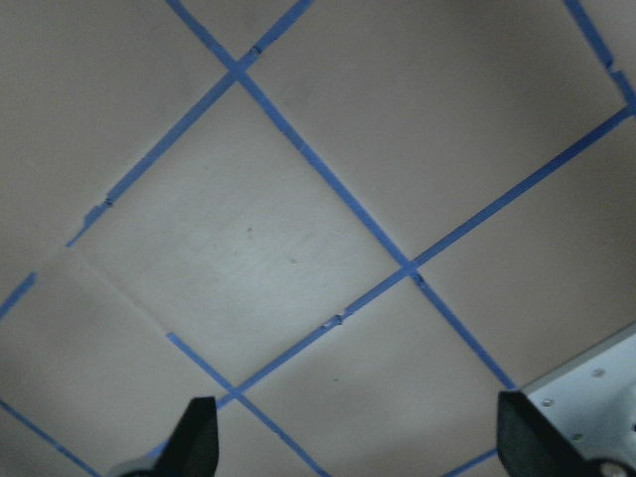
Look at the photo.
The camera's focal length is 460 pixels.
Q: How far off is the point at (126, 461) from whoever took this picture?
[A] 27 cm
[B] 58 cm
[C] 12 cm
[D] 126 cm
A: B
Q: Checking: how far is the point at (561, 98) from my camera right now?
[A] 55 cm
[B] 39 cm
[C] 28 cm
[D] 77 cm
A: B
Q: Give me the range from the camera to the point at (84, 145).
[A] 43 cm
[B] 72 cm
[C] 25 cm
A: A
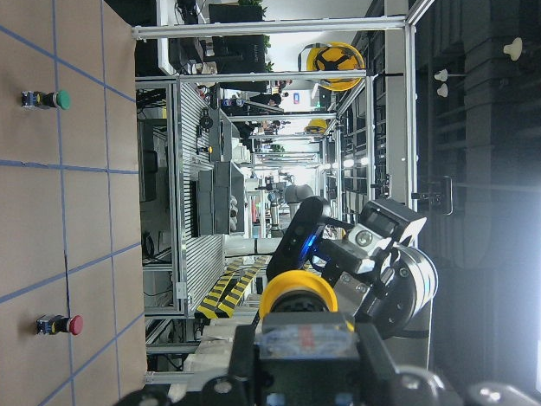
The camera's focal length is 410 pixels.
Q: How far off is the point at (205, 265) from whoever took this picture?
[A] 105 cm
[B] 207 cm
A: B
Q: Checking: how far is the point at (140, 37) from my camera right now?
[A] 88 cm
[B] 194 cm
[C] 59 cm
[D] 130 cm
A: D
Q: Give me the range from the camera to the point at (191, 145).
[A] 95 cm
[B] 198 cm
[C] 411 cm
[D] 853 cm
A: B
